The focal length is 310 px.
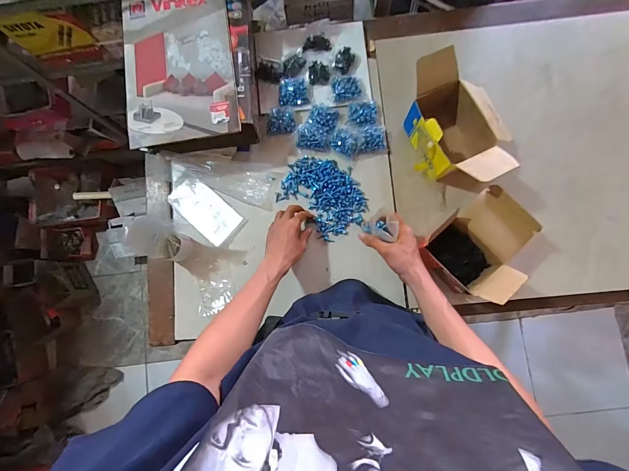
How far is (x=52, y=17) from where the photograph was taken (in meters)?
0.76

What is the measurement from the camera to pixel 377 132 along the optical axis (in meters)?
0.66

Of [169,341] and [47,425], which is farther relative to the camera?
[47,425]

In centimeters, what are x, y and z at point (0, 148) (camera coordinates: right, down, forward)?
(-125.2, -34.6, 125.2)

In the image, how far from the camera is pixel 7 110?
1.10 meters

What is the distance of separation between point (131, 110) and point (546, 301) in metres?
0.89

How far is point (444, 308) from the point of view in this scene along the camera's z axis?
0.46 metres

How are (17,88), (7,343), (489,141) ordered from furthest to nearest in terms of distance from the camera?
(7,343) → (17,88) → (489,141)

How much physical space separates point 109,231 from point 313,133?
1.20 metres

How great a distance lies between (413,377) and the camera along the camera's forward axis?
0.28 meters

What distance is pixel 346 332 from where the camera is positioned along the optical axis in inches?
13.03

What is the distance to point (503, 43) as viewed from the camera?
2.270 feet

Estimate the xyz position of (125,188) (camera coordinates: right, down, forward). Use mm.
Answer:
(-797, -198, 1326)

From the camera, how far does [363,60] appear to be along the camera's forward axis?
0.69 m

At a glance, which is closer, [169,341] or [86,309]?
[169,341]

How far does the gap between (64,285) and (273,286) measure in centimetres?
125.6

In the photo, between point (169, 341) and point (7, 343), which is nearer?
point (169, 341)

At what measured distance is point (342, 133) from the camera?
2.159 ft

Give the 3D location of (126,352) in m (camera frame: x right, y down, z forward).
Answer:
(-0.858, 0.535, 1.438)

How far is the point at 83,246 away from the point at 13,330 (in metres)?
0.41

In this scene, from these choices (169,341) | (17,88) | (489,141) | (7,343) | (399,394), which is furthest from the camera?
(7,343)

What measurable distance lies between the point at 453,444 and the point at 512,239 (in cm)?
46.0

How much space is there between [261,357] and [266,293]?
22.5 centimetres
